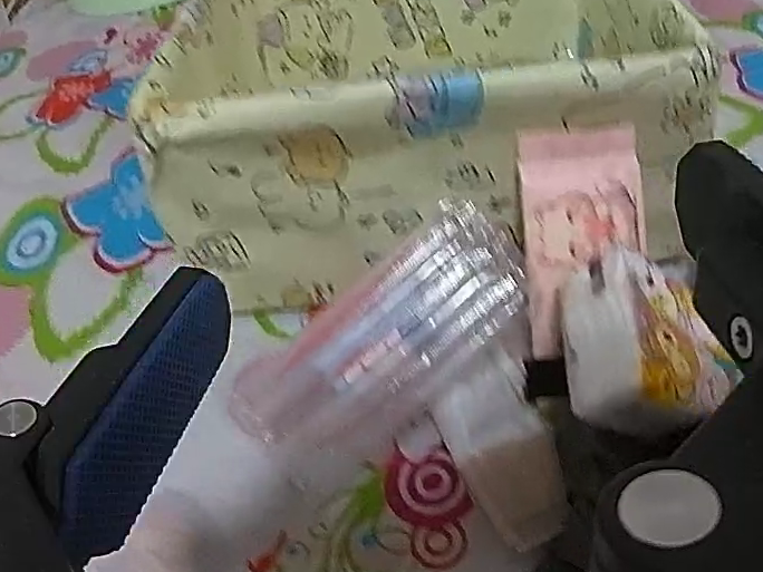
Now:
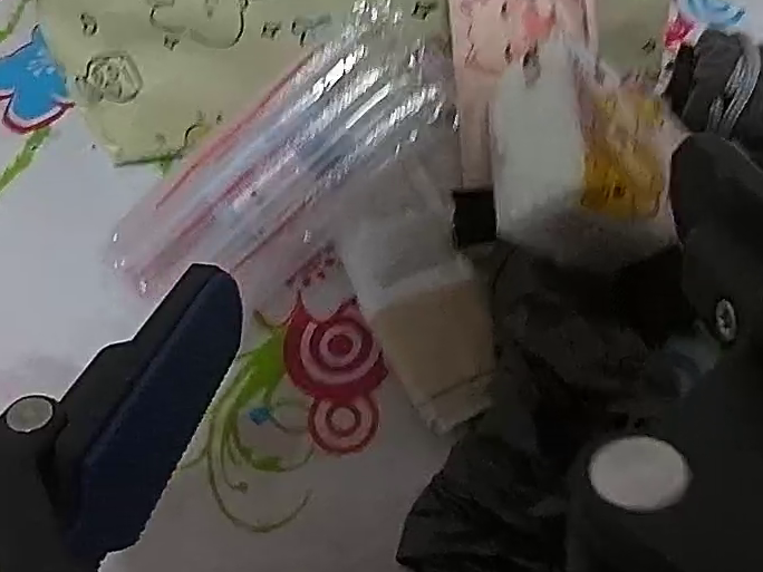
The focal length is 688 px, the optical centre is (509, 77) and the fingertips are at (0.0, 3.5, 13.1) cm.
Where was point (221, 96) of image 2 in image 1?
[318, 269]
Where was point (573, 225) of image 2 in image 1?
[631, 410]
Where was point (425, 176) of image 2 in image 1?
[504, 351]
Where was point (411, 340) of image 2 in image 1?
[494, 481]
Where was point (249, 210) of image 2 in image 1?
[359, 381]
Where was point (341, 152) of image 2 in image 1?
[437, 335]
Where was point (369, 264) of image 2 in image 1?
[459, 423]
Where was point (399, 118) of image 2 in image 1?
[484, 308]
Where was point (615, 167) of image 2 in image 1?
[664, 367]
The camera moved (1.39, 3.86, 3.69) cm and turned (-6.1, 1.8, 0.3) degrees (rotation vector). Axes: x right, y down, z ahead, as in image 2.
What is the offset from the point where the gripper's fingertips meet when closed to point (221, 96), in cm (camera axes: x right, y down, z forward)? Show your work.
Match in image 1: (318, 269)
Lens distortion: too large to triangulate
Depth ≈ 20.0 cm
Right of the camera ≈ -8.9 cm
Down from the camera ≈ 0.6 cm
From the fingertips = (right, down, depth) - fingertips = (-8.9, 0.6, 20.0) - (0.0, 3.5, 13.1) = (-8.9, -2.9, 6.9) cm
Between the fingers? no
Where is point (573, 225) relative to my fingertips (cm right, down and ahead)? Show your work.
Match in image 1: (631, 410)
Lens distortion: too large to triangulate
Depth ≈ 13.0 cm
Right of the camera = (x - centre x) · depth / focal length = (573 - 509) · 13.0 / 688 = 1.2 cm
Down from the camera = (y - centre y) · depth / focal length = (225 - 77) · 13.0 / 688 = 2.8 cm
From the fingertips = (right, down, depth) - fingertips = (1.2, 2.8, 13.0) - (0.0, 3.5, 13.1) = (1.2, -0.7, -0.1) cm
Between the fingers? yes
